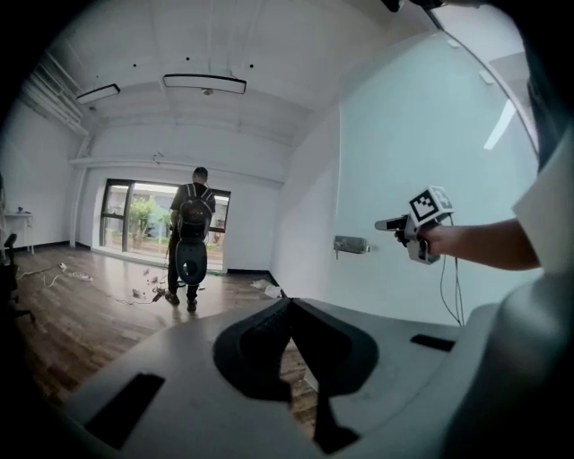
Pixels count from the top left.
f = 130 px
Query: Camera distance of the surface at [184, 227]?
1: 2.00 m
2: 1.16 m
Result: 2
Query: the surface at [180, 264] further than 0.6 m from cam
1: No
2: Yes
Result: 2
Query: Estimate the true distance between the surface at [221, 215] and the surface at [184, 227].
1: 0.93 m
2: 1.62 m
3: 0.53 m
Result: 2
Query: whether the surface at [207, 132] is farther from the viewer than the surface at [187, 259]
1: No
2: Yes
Result: 2
Query: Say whether the surface at [246, 152] is located less than 1 m from the camera that shot this.
1: No
2: Yes
Result: 1
